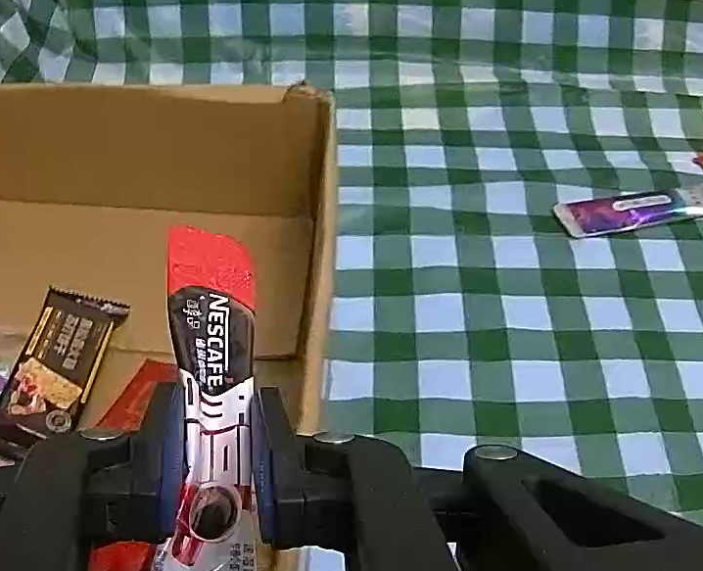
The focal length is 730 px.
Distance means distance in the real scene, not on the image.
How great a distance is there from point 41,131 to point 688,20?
1.987 feet

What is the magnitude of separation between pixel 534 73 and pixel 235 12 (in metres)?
0.294

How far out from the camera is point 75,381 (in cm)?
37.6

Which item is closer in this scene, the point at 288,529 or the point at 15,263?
the point at 288,529

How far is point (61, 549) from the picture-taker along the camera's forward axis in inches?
2.59

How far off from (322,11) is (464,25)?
5.36 inches

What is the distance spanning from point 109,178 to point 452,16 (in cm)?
36.1

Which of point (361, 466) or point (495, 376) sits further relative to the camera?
point (495, 376)

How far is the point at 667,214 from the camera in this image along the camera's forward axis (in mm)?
549

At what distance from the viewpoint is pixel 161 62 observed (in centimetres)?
68.0

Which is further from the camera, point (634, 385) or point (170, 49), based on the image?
point (170, 49)

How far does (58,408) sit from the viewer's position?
0.362 m

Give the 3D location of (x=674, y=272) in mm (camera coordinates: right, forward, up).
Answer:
(244, 514, 6)

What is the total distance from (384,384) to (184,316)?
1.017 feet

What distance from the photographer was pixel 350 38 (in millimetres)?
670

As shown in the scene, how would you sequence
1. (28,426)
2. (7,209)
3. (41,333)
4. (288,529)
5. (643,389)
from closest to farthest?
1. (288,529)
2. (28,426)
3. (41,333)
4. (643,389)
5. (7,209)

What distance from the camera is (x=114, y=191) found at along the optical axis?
0.500 metres

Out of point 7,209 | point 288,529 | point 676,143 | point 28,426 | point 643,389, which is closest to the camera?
point 288,529

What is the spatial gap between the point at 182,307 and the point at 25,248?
37.7cm

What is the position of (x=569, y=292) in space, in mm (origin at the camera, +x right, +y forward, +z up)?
(154, 501, -6)

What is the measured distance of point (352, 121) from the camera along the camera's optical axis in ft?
2.112

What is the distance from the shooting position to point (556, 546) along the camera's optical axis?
0.072 meters

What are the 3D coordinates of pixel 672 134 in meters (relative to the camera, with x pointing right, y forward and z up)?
(0.306, 0.631, 0.133)
